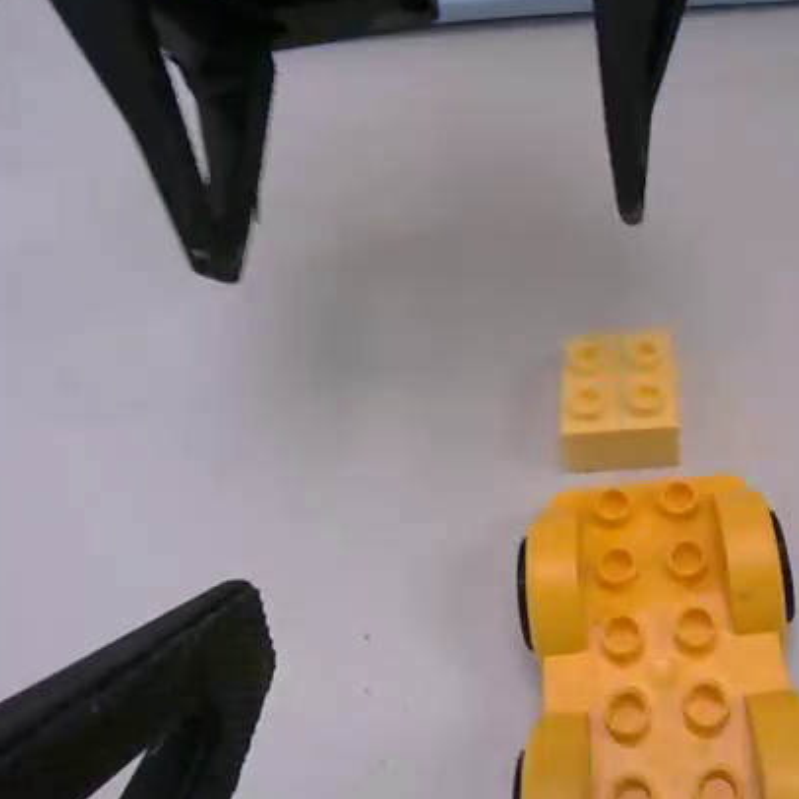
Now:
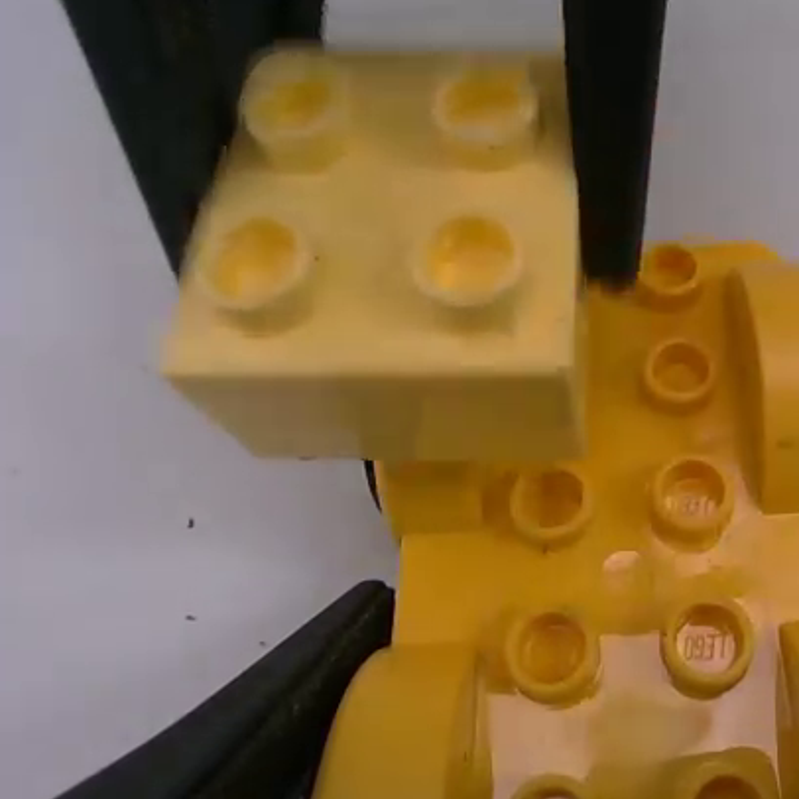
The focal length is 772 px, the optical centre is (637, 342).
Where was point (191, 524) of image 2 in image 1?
[370, 637]
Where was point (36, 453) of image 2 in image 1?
[285, 591]
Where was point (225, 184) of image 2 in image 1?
moved
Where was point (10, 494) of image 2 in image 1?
[272, 615]
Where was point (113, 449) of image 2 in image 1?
[327, 591]
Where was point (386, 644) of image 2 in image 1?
on the gripper
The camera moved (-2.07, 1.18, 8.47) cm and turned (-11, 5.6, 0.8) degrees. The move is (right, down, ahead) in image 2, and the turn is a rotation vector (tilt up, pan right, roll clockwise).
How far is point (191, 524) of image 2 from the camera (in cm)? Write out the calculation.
Match in image 1: (370, 637)
Lens distortion: small
Corrected for the turn = (370, 637) rotated by (11, -5.6, -0.8) degrees = (302, 489)
Shift in x = 302 - 191 = 111 px
Pixels from centre = 302 - 637 = -335 px
Depth = (focal length · move right - pixels from centre · move ahead) / shift = (772 · (-2.07) - (-335) · 8.47) / 111 = (-1598.04 - (-2837.45)) / 111 = 1239.41 / 111 = 11.2 cm
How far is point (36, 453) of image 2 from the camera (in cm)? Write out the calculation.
Match in image 1: (285, 591)
Lens distortion: too large to triangulate
Depth ≈ 11.5 cm
